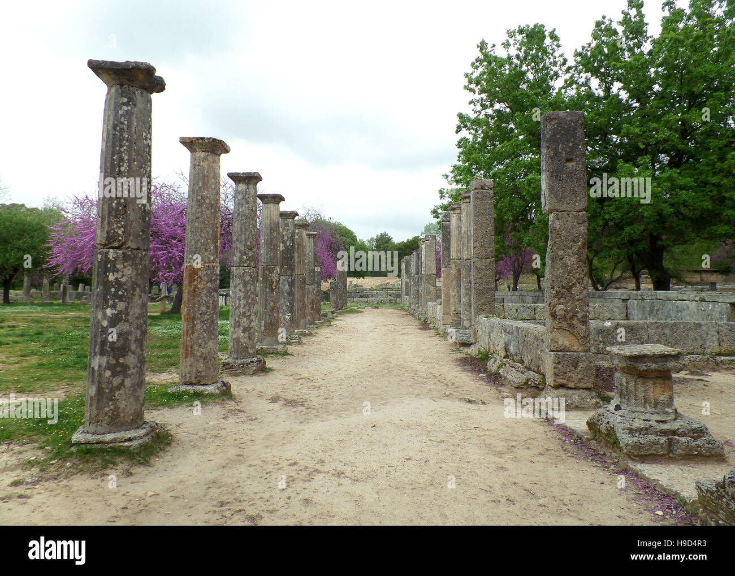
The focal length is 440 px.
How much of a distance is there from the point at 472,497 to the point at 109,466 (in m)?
3.24

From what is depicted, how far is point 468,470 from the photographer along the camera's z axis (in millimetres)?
4102

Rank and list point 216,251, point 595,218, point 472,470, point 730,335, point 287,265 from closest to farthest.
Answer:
point 472,470
point 216,251
point 730,335
point 287,265
point 595,218

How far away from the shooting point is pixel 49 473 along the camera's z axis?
384 centimetres

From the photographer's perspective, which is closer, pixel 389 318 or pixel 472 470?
pixel 472 470

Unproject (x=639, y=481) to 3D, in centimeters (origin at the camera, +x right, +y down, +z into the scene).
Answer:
(237, 169, 380)

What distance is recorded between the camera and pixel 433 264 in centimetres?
2122

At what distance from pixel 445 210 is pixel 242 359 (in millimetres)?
12342

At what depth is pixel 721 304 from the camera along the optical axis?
10312mm

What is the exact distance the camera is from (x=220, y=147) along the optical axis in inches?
274

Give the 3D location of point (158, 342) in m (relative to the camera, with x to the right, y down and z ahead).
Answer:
(-5.73, 1.49, 11.98)

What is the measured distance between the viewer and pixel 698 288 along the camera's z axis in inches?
946

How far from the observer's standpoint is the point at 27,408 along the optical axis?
18.1 feet

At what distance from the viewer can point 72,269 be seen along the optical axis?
20.5m

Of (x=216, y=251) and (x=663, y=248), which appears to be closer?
(x=216, y=251)

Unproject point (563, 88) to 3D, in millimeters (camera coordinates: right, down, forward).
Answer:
(8389, -8522, 18656)

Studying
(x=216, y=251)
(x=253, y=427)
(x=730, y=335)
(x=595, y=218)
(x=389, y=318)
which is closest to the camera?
(x=253, y=427)

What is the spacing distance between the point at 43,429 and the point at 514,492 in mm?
4925

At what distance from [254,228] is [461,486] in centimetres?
640

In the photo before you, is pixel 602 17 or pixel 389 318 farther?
pixel 389 318

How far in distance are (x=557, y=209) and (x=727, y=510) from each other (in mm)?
4371

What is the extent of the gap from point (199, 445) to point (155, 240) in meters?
16.0

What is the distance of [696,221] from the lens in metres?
15.4
